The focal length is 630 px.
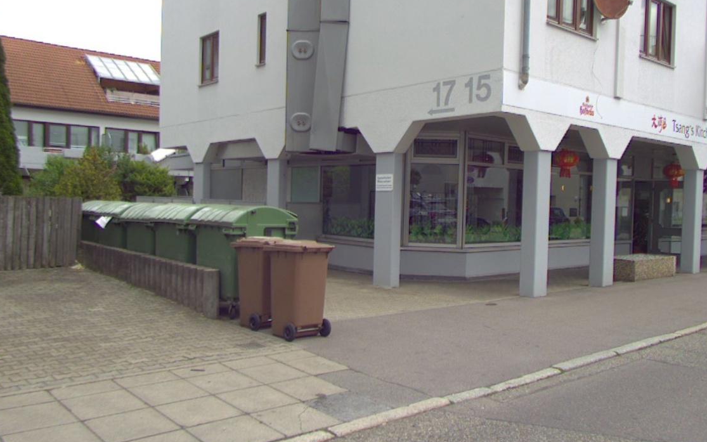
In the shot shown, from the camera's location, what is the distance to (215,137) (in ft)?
55.8

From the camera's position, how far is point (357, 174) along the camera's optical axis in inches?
705

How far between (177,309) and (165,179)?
24666mm

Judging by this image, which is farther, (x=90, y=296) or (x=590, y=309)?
(x=590, y=309)

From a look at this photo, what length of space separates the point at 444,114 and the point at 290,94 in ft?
13.3

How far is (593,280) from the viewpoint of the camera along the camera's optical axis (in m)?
12.5

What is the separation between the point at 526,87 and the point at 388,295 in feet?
13.1

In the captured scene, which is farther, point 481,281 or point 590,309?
point 481,281

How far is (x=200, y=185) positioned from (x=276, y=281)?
1123 centimetres

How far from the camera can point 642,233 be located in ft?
63.2

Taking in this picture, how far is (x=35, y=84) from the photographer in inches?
1299

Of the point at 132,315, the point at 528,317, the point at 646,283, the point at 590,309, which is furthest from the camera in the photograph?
the point at 646,283

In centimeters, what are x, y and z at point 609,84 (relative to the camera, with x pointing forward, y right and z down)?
(1201, 485, -250)

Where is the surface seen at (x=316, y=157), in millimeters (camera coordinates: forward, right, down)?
(15862, -932, -1545)

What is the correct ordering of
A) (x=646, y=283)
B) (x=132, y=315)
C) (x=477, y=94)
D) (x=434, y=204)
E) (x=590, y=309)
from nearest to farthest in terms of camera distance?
(x=132, y=315)
(x=590, y=309)
(x=477, y=94)
(x=646, y=283)
(x=434, y=204)

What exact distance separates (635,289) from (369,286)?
483 cm

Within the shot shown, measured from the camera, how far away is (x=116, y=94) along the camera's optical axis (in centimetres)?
3557

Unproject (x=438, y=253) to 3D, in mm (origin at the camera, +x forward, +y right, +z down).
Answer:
(13347, 1788, 671)

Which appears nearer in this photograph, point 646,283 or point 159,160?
point 646,283

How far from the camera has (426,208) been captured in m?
17.3

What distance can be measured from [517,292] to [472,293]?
2.80 feet

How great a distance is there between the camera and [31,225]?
11238 millimetres

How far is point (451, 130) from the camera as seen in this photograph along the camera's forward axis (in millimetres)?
13404
